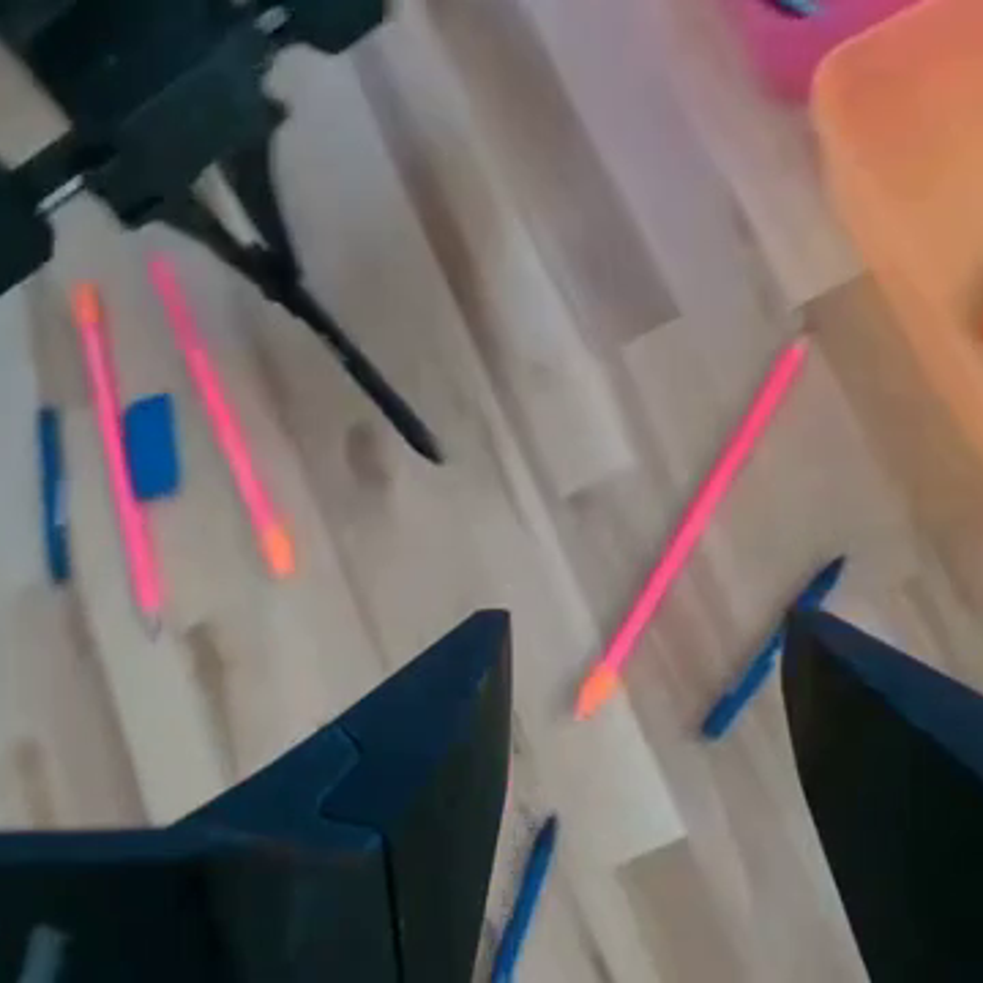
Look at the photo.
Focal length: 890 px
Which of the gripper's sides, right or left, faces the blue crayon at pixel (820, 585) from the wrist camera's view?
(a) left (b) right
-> b
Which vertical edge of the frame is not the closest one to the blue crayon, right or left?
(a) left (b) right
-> a
